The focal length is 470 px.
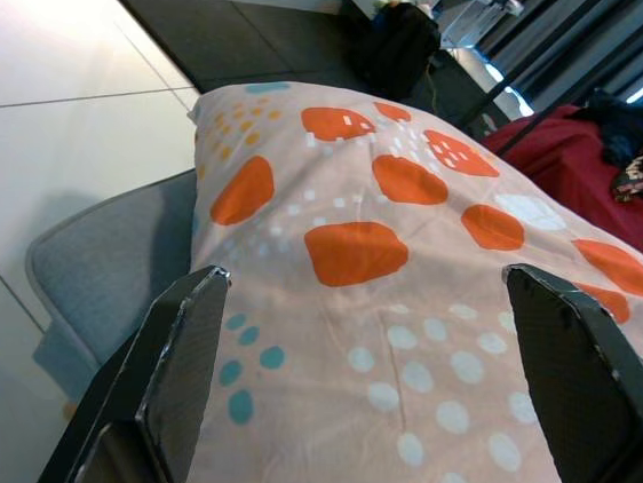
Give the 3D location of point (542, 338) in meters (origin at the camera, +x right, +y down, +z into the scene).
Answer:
(0.045, 0.020, 0.095)

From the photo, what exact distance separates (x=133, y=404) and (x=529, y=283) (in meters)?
0.084

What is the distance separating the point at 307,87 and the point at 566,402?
1.439ft

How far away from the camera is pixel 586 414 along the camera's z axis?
0.079 metres

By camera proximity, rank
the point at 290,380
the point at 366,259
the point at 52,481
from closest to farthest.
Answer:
the point at 52,481 → the point at 290,380 → the point at 366,259

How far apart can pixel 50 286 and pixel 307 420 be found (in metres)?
0.270

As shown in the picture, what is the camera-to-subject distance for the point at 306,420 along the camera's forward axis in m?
0.192

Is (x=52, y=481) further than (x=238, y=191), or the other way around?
(x=238, y=191)

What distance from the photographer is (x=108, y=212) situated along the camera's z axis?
1.411 feet

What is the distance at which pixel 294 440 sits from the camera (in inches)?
7.35

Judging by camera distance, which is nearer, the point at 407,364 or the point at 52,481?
the point at 52,481

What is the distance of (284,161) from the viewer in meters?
0.392

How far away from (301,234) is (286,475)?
17.2 cm

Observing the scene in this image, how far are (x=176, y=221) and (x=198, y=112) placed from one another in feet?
0.432

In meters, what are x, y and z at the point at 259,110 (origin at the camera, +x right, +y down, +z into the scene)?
(-0.060, -0.124, 0.443)

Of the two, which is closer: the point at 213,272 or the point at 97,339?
the point at 213,272

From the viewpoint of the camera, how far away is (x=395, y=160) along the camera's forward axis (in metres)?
0.387

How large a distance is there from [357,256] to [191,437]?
202mm

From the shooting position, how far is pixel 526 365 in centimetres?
10.4

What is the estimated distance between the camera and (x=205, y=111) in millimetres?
488

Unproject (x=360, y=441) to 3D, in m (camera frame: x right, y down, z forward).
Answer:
(0.015, 0.078, 0.183)

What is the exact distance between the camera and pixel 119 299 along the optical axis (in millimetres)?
377

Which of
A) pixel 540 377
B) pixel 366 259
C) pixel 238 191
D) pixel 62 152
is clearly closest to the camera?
pixel 540 377
